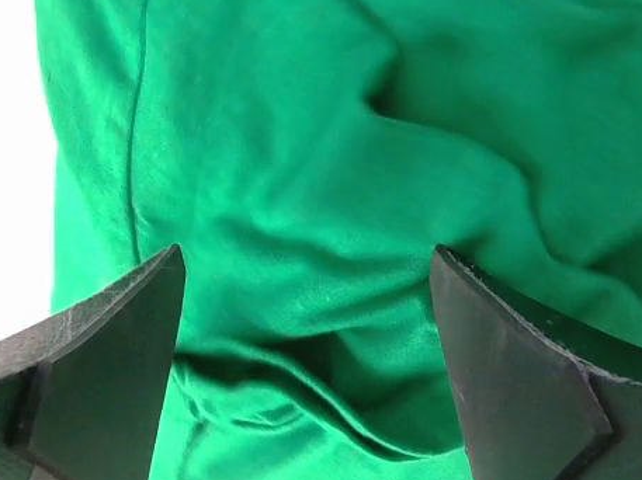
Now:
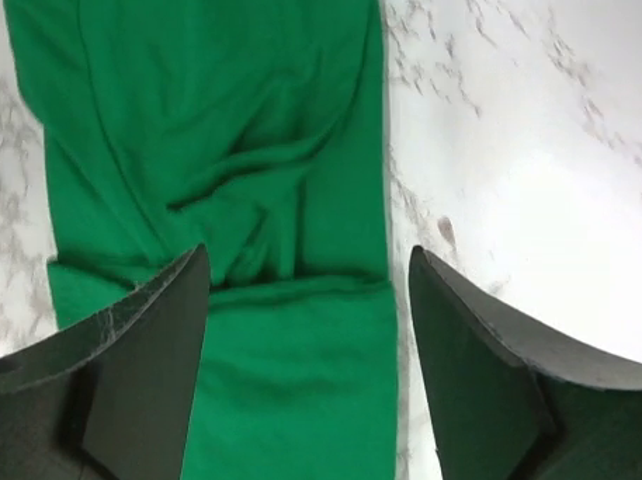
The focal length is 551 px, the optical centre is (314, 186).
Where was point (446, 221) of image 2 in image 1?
hidden
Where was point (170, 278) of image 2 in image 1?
on the gripper
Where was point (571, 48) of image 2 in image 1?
out of view
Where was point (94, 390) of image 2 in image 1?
on the gripper
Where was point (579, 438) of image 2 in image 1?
on the gripper
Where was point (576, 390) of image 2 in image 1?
on the gripper
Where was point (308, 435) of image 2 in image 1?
out of view
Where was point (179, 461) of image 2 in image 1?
on the gripper
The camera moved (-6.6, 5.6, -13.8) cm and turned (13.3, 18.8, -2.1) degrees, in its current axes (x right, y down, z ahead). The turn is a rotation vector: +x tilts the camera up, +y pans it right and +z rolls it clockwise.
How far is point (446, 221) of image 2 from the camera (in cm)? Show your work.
Same point in image 1: hidden, so can't triangulate
Depth ≈ 28.0 cm
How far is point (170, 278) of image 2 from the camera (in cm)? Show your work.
Same point in image 1: it moves with the camera, so can't triangulate
Depth ≈ 11.9 cm
